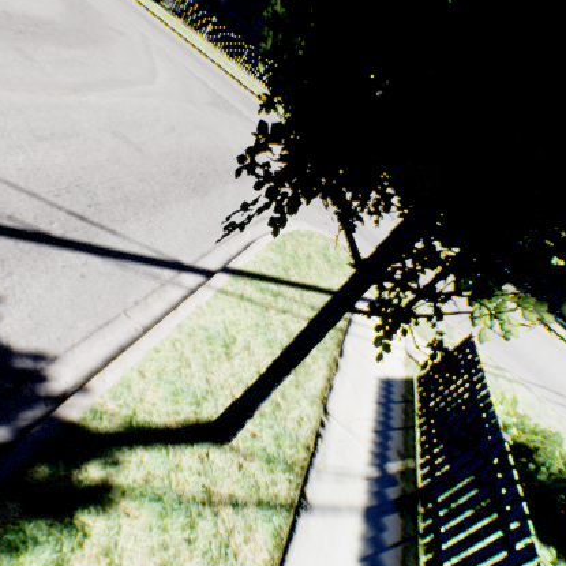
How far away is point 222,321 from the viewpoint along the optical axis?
17.8ft

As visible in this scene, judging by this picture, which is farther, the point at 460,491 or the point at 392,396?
the point at 392,396

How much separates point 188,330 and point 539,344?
14804 mm

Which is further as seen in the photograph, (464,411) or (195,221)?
(195,221)

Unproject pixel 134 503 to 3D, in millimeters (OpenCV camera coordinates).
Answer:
(-1081, 1559, 3274)

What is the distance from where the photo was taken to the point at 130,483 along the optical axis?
3351 millimetres

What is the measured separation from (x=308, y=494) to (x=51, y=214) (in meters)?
4.11

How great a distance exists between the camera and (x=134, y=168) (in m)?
7.00

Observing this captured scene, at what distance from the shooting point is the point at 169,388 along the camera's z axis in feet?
13.8

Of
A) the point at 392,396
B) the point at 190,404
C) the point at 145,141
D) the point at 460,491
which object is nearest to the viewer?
the point at 190,404

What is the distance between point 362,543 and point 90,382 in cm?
290

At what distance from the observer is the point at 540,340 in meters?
16.6

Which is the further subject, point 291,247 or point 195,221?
point 291,247

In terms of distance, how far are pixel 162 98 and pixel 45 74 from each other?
3.46 metres

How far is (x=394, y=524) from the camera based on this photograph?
4903 millimetres

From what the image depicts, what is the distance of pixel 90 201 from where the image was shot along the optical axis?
18.4ft

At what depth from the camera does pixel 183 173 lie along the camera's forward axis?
806cm

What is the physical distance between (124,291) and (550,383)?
12512 mm

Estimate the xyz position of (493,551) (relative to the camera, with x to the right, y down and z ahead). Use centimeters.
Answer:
(177, 226, 421)

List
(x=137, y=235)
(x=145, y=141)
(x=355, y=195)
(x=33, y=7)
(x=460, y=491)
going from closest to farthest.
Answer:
(x=355, y=195)
(x=460, y=491)
(x=137, y=235)
(x=145, y=141)
(x=33, y=7)

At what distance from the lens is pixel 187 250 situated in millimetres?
6280

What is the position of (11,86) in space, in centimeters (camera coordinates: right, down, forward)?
(-436, -315, 637)

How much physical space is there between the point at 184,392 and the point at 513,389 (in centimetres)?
865
